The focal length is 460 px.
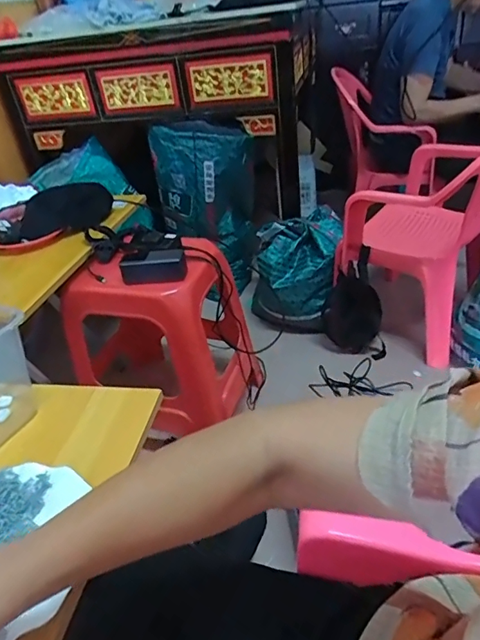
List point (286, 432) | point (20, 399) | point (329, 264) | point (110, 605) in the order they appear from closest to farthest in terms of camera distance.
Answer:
point (286, 432) < point (110, 605) < point (20, 399) < point (329, 264)

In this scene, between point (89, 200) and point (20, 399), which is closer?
point (20, 399)

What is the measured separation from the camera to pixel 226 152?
4.276 feet

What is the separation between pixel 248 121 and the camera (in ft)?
4.245

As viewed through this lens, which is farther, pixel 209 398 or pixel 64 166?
pixel 64 166

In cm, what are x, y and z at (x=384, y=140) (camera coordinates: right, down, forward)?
(45.6, -56.8, 146.3)

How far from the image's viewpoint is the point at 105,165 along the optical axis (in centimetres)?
147.1

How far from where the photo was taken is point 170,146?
4.351 feet

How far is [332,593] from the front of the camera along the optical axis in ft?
1.473

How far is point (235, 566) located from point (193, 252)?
641 mm

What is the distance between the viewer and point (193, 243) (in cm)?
101.5

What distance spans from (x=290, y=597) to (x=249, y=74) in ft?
3.906

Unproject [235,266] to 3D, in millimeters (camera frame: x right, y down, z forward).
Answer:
(-17, -186, 1608)

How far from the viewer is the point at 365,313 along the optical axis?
4.332ft

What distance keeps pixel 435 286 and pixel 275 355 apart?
0.496m

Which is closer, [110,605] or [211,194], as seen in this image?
[110,605]

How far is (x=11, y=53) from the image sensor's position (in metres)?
1.238

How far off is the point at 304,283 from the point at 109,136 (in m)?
0.878

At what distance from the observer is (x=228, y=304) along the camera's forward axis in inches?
42.71

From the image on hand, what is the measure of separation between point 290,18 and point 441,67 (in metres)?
0.594

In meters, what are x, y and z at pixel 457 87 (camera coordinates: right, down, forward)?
(0.706, -0.752, 1.502)

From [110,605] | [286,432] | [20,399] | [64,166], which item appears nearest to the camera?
[286,432]

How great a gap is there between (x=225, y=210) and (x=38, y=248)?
61.9cm
